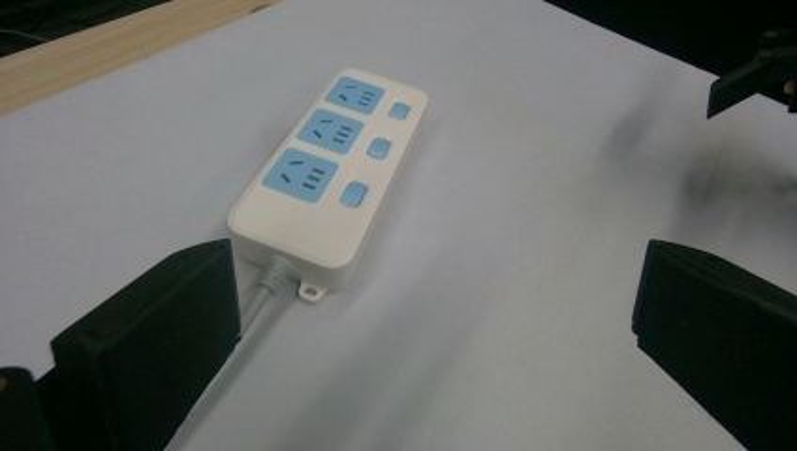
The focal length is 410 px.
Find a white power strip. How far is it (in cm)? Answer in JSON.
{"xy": [303, 213], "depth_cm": 22.4}
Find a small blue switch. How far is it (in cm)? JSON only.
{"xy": [356, 190], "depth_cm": 23.9}
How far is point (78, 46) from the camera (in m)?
0.347
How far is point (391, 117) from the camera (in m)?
0.282
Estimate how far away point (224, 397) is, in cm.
19.1
